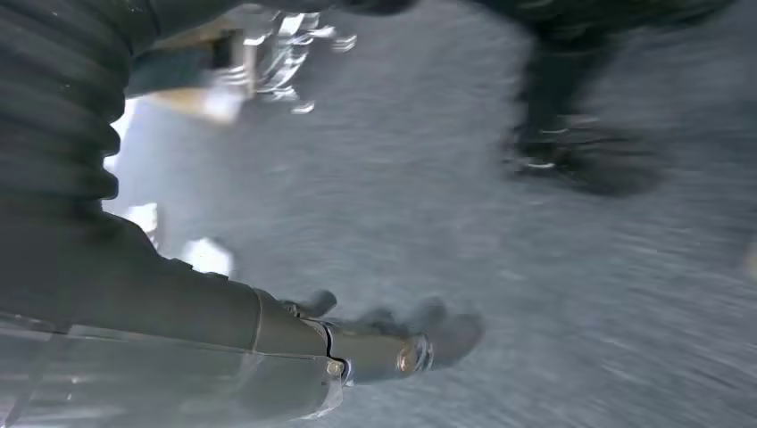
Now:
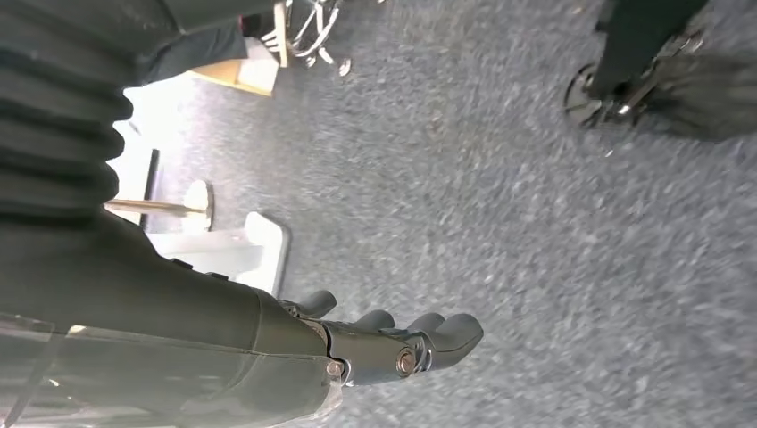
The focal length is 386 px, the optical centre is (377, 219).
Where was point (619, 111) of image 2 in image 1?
[545, 167]
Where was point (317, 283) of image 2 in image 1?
hidden
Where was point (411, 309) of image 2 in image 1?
hidden
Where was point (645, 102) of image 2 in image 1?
[563, 160]
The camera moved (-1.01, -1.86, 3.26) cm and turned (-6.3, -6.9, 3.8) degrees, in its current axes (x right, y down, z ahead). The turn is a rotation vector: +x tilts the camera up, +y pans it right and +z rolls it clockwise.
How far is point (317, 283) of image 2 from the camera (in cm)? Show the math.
Same point in image 1: hidden, so can't triangulate
Depth ≈ 110.8 cm
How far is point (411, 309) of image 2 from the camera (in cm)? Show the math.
Same point in image 1: hidden, so can't triangulate
Depth ≈ 81.6 cm
